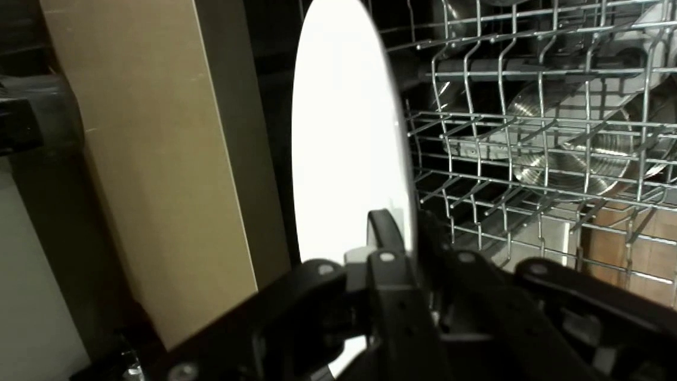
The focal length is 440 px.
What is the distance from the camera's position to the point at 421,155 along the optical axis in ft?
2.038

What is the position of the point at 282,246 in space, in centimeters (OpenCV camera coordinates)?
(-5.2, 5.2, 40.4)

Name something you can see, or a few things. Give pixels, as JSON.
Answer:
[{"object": "plate", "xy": [347, 116]}]

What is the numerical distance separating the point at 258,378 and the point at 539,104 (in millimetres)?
471

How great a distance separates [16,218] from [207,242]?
0.562 metres

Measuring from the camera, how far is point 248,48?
342mm

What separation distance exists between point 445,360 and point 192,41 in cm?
31.3

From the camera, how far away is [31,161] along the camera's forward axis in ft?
2.336

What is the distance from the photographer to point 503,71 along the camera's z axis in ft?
1.555

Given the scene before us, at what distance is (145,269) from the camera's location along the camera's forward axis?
28.74 inches

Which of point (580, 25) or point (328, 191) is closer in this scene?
point (328, 191)

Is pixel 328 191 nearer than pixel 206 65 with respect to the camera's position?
Yes

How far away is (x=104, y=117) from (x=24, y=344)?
0.563m

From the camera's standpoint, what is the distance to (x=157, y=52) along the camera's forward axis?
382 mm

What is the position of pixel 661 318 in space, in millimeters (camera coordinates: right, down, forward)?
(74, 29, 102)

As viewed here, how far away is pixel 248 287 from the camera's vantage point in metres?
0.410

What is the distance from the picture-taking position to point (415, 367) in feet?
0.253
